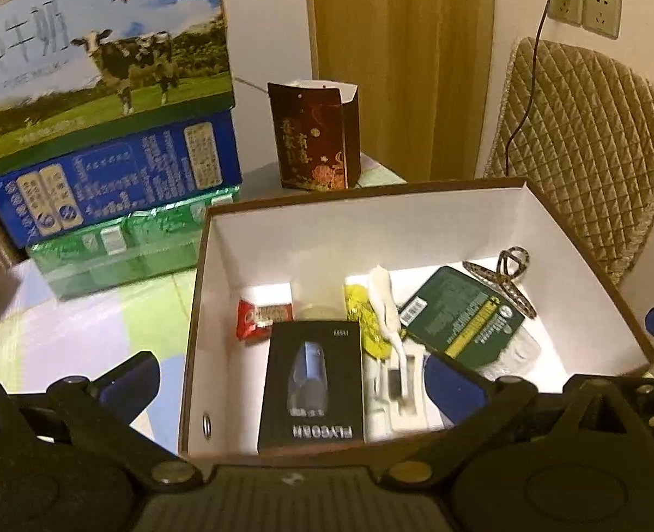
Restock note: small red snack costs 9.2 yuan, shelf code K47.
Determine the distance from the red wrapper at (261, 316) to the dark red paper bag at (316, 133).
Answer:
Approximately 10.1 in.
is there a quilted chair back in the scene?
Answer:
Yes, there's a beige quilted chair back on the right.
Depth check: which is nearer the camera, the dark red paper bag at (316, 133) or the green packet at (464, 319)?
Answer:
The green packet.
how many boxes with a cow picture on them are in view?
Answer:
One
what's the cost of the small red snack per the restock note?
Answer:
9.2 yuan
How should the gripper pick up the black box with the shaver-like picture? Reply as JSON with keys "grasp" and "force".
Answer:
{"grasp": "pinch across the two long sides", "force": "light to moderate, so the carton isn't crushed"}
